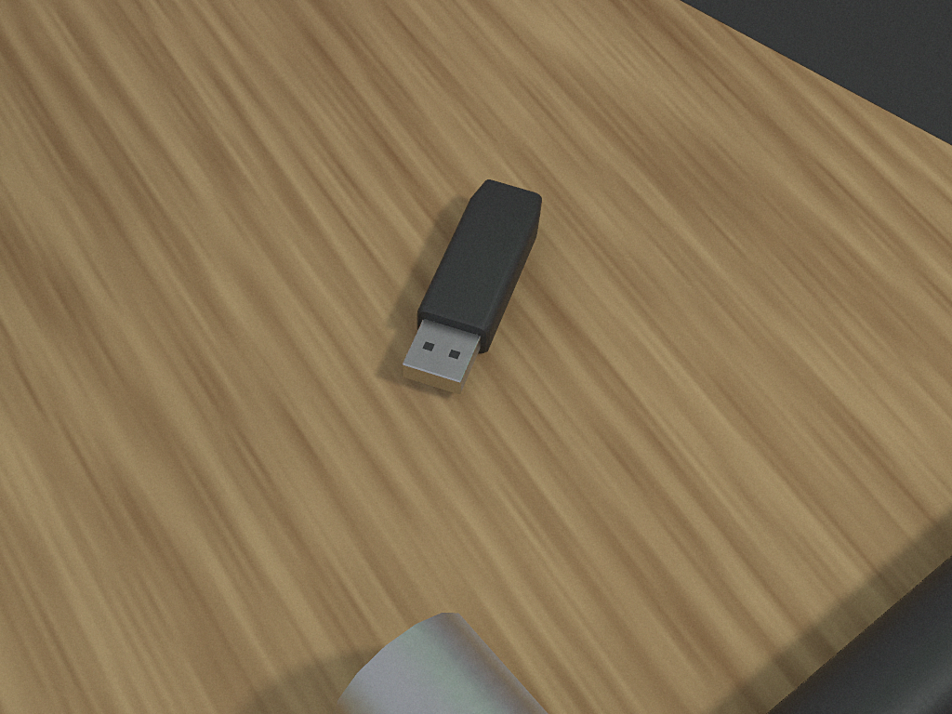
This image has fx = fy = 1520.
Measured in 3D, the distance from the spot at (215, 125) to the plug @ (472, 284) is 8 cm.
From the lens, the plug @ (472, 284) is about 30 cm away.
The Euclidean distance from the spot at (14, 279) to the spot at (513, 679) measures 14 cm.
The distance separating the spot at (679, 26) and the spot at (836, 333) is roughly 9 cm.
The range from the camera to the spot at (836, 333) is 31 cm.
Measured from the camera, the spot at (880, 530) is 28 cm away.
